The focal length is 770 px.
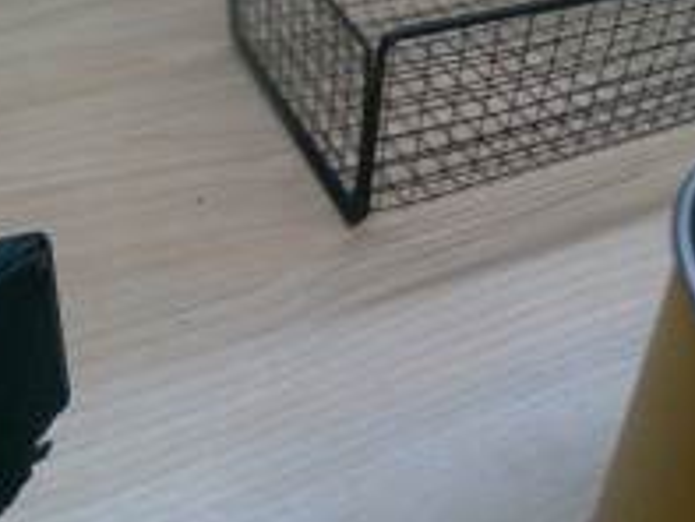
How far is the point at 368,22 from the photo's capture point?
388 mm

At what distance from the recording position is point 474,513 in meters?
0.214

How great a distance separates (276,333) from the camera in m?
0.252

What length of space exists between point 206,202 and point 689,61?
24.9cm

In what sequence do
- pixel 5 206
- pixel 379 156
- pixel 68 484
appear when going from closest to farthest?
pixel 68 484
pixel 5 206
pixel 379 156

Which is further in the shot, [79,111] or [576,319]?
[79,111]

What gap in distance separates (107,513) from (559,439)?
0.130 metres

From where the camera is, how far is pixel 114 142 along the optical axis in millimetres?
316

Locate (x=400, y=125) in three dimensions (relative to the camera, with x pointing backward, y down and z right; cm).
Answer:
(-32.8, -5.9, 2.3)

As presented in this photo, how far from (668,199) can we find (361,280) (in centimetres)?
13.2

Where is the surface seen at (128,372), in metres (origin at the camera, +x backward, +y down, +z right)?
(-0.240, 0.034, -0.068)

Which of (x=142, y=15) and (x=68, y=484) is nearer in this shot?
(x=68, y=484)

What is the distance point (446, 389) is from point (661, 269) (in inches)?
3.87

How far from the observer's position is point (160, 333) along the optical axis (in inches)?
9.87

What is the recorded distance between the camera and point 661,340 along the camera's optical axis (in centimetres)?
13.6

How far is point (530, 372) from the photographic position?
0.805 feet

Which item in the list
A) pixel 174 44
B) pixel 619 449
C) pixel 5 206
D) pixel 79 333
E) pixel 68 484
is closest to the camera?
pixel 619 449

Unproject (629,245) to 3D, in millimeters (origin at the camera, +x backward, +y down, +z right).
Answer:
(-286, -6, 106)

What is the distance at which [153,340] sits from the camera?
0.248 meters

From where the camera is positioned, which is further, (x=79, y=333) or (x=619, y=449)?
(x=79, y=333)

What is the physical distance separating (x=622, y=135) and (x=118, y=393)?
23.3 cm

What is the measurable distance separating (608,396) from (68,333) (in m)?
0.173

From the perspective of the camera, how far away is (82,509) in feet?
0.690
